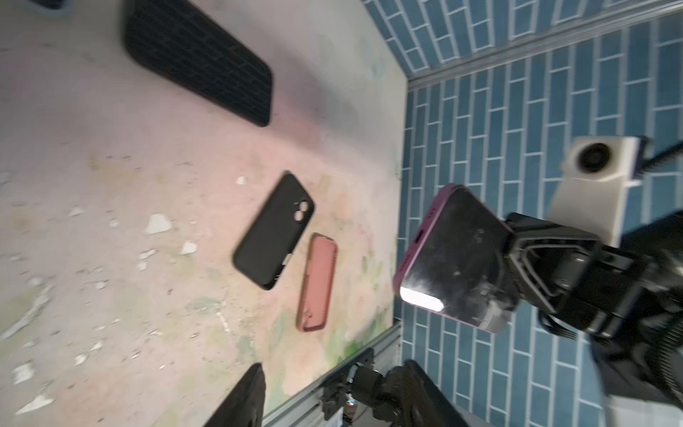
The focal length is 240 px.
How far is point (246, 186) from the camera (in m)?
0.30
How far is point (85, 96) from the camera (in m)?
0.18
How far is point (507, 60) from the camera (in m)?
0.64
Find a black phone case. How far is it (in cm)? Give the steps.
Position in the image: (266, 245)
Edges: (248, 277), (304, 189)
Apparent size = √((304 - 248)² + (277 - 189)²) = 104 px
True size ≈ 15.2 cm
Distance = focal length × true size / apparent size = 240 × 15.2 / 104 = 35.1 cm
